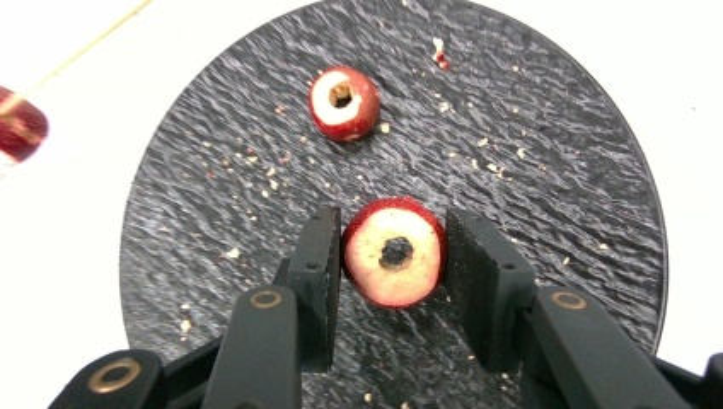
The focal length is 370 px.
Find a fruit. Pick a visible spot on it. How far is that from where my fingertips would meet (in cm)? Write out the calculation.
Where the fingertips would meet: at (389, 225), depth: about 11.2 cm
Fruit: at (393, 239), depth: about 10.7 cm
Ahead = object depth - fingertip depth = 10.7 - 11.2 = -0.5 cm
Right of the fingertips: about 0.1 cm
Down from the fingertips: about 0.4 cm
Straight-line distance = sqrt(ahead^2 + right^2 + down^2) = sqrt((-0.5)^2 + 0.1^2 + 0.4^2) = 0.6 cm
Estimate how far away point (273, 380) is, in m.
0.049
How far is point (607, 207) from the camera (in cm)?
13.0
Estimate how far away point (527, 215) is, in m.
0.141
